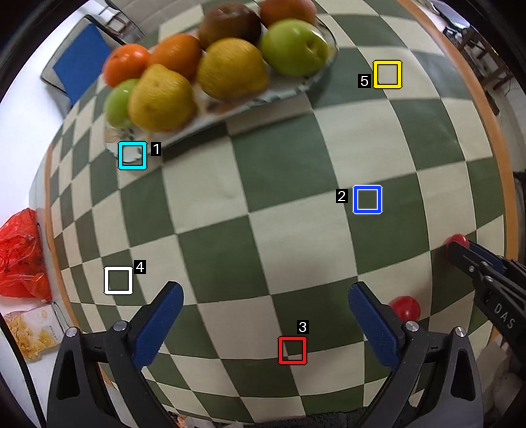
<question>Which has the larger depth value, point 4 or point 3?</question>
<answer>point 4</answer>
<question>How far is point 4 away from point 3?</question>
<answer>Somewhere around 239 mm.</answer>
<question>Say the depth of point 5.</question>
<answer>137 mm.</answer>
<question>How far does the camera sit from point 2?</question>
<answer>Roughly 154 mm from the viewpoint.</answer>
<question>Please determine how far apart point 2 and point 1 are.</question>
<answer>Estimated: 235 mm.</answer>
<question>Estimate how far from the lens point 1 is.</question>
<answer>That's 172 mm.</answer>
